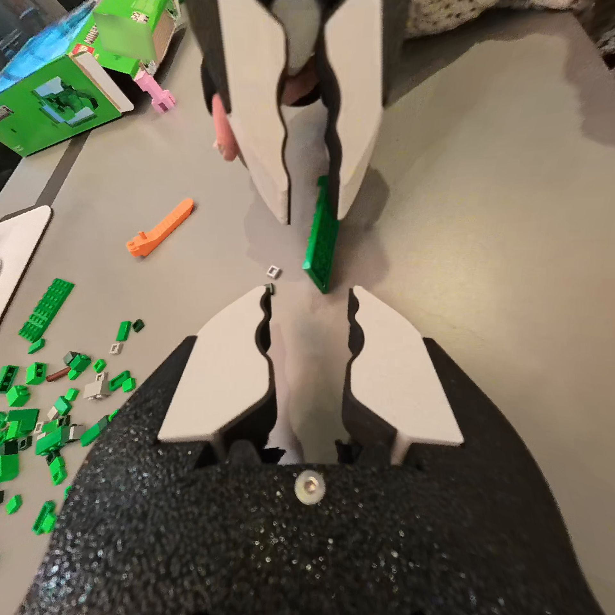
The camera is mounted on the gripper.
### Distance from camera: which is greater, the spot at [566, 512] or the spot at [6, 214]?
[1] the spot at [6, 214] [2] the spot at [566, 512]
[1] the spot at [6, 214]

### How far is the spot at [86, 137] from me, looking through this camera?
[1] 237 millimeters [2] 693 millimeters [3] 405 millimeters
[3] 405 millimeters

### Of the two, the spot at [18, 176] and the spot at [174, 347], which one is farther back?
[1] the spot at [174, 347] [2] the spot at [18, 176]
[2] the spot at [18, 176]

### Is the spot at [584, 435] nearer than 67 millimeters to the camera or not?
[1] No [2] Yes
[1] No

